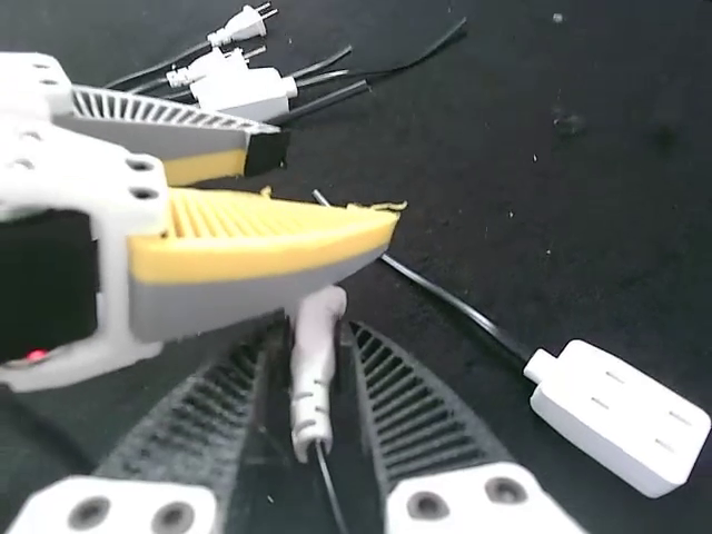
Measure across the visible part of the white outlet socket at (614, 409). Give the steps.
True span ≈ 3.3 cm
Endpoints: (586, 454), (639, 370)
Apparent span = √((639 - 586)² + (454 - 370)²) = 99 px
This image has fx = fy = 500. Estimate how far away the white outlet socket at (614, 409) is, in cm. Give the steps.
Distance = focal length · true span / apparent span = 500 · 3.3 / 99 = 16.7 cm
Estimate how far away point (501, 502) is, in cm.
7.6
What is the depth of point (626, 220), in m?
0.233
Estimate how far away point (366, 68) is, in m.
0.326
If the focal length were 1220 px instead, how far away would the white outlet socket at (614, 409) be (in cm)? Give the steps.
Distance = focal length · true span / apparent span = 1220 · 3.3 / 99 = 40.7 cm
